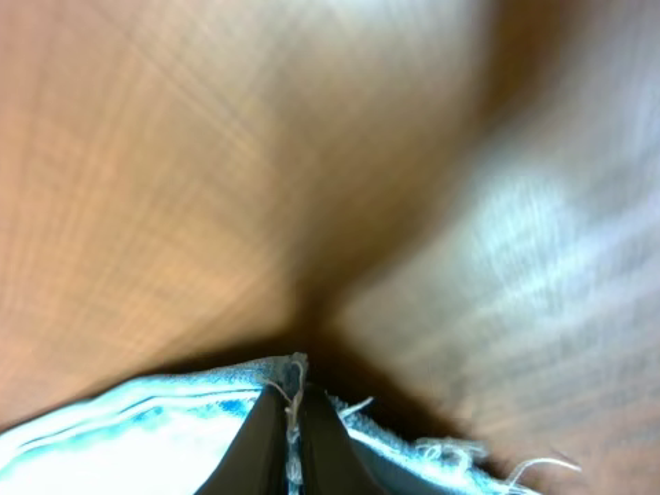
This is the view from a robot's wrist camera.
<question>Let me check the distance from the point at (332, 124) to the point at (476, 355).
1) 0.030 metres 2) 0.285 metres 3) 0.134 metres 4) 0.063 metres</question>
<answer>4</answer>
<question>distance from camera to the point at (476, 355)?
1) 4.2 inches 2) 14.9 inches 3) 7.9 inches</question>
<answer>1</answer>
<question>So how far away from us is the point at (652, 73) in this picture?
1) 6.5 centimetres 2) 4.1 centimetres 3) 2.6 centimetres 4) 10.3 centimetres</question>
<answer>1</answer>
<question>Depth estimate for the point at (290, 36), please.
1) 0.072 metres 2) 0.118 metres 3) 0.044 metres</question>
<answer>1</answer>
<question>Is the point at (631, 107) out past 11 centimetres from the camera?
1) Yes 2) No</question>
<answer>2</answer>
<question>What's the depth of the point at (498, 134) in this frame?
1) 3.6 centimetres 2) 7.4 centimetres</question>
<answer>2</answer>
